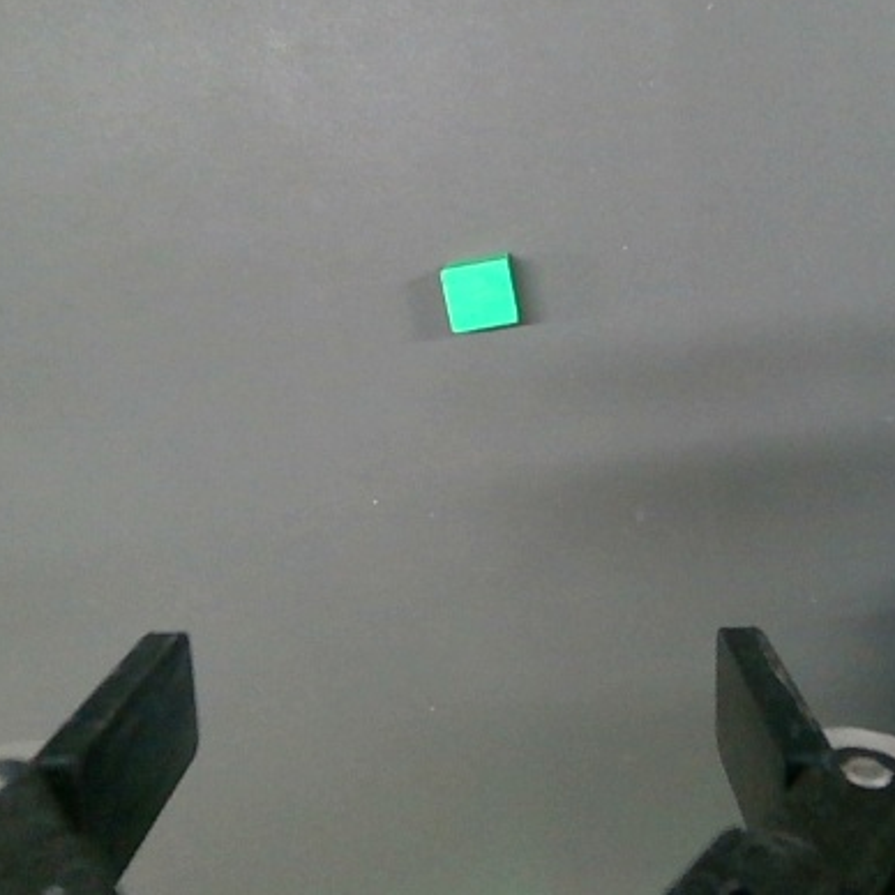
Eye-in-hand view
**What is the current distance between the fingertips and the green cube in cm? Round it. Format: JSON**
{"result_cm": 34}

